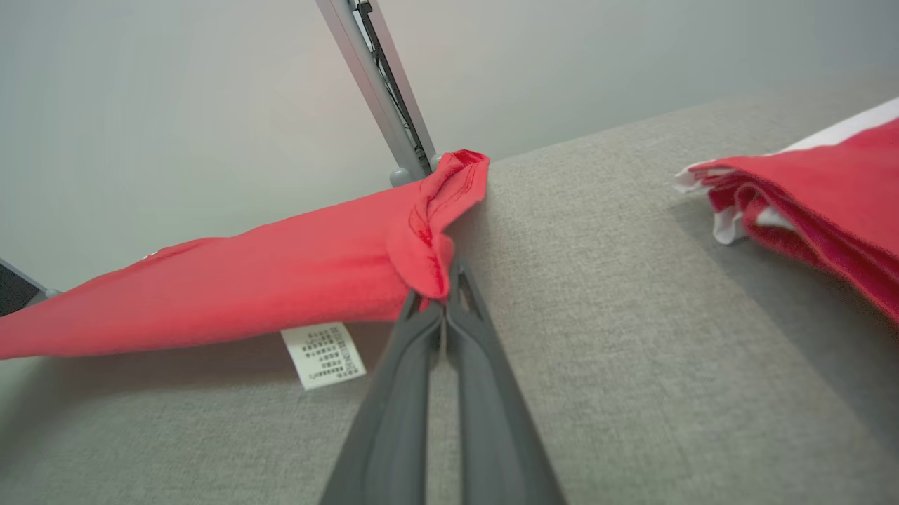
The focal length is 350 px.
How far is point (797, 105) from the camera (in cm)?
22.6
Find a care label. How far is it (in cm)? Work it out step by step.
Pixel: (323, 354)
Opposite edges: (292, 363), (353, 342)
Size in pixels = sqrt((353 - 292)^2 + (363 - 342)^2) = 65 px
True size: about 2.5 cm
Depth = focal length * true size / size in pixels = 350 * 2.5 / 65 = 13.5 cm
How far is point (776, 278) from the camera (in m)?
0.14
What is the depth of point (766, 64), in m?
0.48
